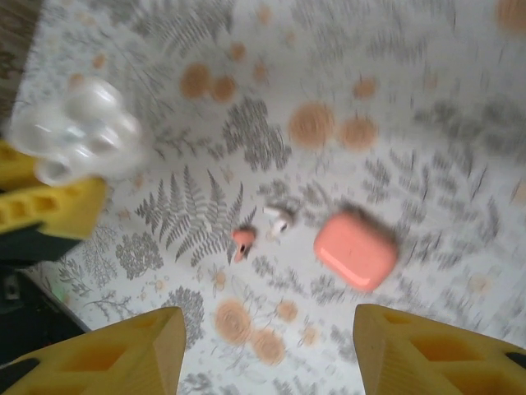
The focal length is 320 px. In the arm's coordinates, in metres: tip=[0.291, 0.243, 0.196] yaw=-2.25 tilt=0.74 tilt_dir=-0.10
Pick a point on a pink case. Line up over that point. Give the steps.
Pink case: pixel (355, 249)
Where the gripper would land: (365, 275)
Gap right in the image ~ -0.005 m
Gap up in the image ~ 0.019 m
Image right, in the arm's axes = (cos(yaw), sin(yaw)) = (cos(-2.25), sin(-2.25)) = (-0.628, -0.778)
Image up, in the arm's axes = (-sin(yaw), cos(yaw)) = (0.778, -0.628)
Move = gap right * image right + gap up * image up = -0.005 * (-0.628, -0.778) + 0.019 * (0.778, -0.628) = (0.018, -0.008) m
Target = tip + move = (0.291, 0.243) + (0.018, -0.008) = (0.309, 0.235) m
Length of the move = sqrt(0.018**2 + (-0.008)**2) = 0.01970 m
Lined up before the move (within 0.02 m)? 0.01970 < 0.02, so yes
